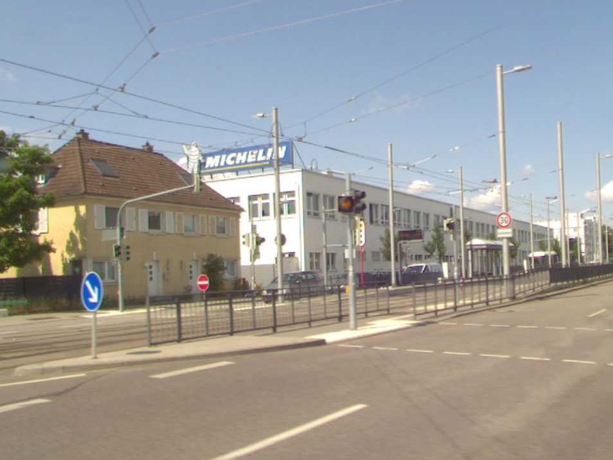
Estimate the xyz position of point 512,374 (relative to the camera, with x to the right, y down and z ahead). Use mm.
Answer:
(2849, 1923, 8347)

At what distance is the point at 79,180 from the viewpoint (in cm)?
3738

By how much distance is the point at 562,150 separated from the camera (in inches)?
1306

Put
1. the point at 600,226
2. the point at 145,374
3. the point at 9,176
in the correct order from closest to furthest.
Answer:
the point at 145,374 < the point at 9,176 < the point at 600,226

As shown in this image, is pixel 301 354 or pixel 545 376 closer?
pixel 545 376

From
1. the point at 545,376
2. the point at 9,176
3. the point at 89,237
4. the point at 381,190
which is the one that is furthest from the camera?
the point at 381,190

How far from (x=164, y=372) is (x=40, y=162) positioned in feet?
92.0

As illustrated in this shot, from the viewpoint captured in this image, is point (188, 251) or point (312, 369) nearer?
point (312, 369)

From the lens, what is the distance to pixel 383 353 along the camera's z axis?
10.7 meters

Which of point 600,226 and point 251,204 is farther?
point 251,204

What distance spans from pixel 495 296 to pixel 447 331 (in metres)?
8.19

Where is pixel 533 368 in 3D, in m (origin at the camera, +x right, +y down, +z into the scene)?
(3.33, 1.96, 8.84)

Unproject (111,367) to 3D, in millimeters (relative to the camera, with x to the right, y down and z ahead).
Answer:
(-2852, 1982, 9747)

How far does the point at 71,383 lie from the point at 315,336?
587 cm

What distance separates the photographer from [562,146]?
3311cm

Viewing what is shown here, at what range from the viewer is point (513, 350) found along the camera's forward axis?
11.0 meters

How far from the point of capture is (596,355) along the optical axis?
1010 cm

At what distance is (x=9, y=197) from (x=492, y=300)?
23.1 meters

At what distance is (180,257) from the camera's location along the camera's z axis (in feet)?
138

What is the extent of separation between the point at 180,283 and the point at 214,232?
4.59 m

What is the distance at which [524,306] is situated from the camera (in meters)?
21.2

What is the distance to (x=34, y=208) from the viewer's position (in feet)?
106

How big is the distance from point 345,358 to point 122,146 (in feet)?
122
